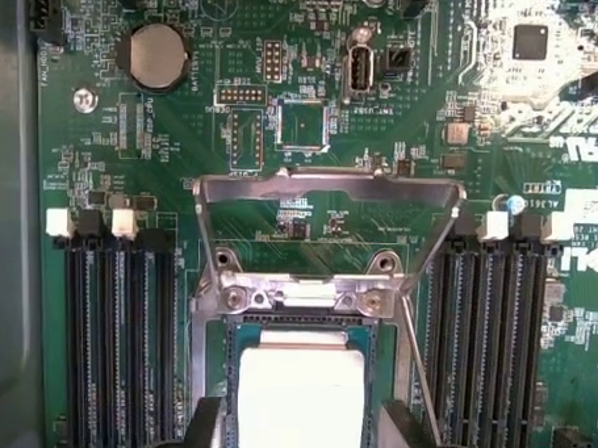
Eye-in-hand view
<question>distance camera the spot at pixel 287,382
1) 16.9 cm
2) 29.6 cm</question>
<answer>1</answer>
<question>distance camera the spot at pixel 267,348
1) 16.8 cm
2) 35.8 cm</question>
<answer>1</answer>
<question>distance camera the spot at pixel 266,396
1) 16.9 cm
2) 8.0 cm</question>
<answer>1</answer>
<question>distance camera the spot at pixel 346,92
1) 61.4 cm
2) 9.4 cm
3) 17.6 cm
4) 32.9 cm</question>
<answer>3</answer>
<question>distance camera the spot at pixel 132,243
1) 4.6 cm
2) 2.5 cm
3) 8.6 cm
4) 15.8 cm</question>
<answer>4</answer>
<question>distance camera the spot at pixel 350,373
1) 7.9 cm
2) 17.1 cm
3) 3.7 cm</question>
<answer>2</answer>
